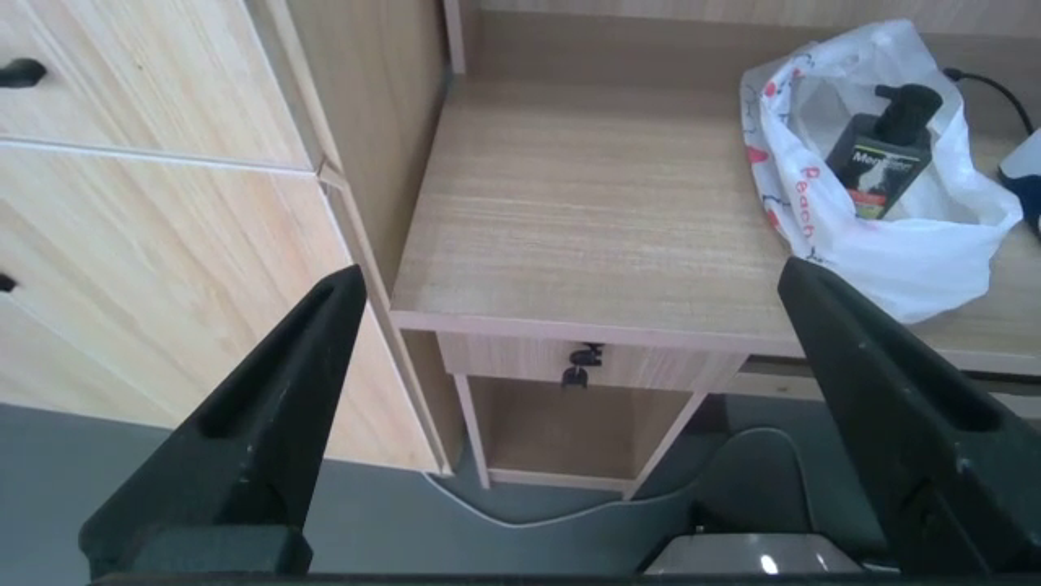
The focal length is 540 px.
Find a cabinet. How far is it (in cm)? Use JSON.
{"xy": [132, 163], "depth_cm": 38.8}
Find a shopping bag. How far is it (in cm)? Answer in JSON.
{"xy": [880, 244], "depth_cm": 39.4}
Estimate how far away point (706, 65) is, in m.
0.639
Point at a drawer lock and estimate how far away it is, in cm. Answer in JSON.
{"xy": [576, 365], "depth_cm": 48.5}
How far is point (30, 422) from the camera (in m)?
1.131
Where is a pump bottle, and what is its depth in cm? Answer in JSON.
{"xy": [887, 147], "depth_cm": 42.5}
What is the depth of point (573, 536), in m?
1.007
